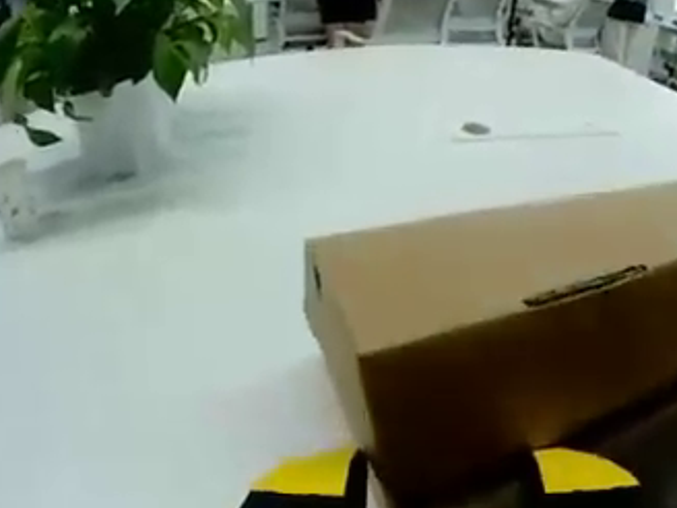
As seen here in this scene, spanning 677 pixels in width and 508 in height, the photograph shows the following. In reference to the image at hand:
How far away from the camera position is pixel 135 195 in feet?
1.60

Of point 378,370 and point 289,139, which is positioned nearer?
point 378,370

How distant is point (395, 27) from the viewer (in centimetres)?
195.3

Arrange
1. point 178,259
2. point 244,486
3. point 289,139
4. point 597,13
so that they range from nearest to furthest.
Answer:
point 244,486, point 178,259, point 289,139, point 597,13

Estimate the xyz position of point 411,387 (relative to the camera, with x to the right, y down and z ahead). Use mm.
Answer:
(14, 27, 86)

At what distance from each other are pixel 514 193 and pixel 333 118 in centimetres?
30.2

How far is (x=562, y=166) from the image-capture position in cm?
47.6

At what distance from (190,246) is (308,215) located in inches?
4.63

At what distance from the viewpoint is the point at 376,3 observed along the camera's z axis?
2.48 m

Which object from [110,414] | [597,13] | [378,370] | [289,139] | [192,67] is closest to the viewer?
[378,370]

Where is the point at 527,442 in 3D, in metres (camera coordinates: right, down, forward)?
(0.045, 0.048, 0.094)

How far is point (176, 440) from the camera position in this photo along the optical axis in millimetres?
242

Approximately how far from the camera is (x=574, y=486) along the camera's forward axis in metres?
0.07

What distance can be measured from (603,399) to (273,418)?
0.20 meters

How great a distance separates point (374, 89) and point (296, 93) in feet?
0.45

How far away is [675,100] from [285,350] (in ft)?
3.31

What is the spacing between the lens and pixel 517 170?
467mm

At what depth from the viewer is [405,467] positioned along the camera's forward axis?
93mm

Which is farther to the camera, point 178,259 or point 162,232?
point 162,232

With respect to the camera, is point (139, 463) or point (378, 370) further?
point (139, 463)

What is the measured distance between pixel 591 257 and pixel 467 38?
2.83 m

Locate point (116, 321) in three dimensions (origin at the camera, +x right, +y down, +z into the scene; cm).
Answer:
(-18.8, 5.3, 32.7)

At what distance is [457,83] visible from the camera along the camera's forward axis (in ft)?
2.42
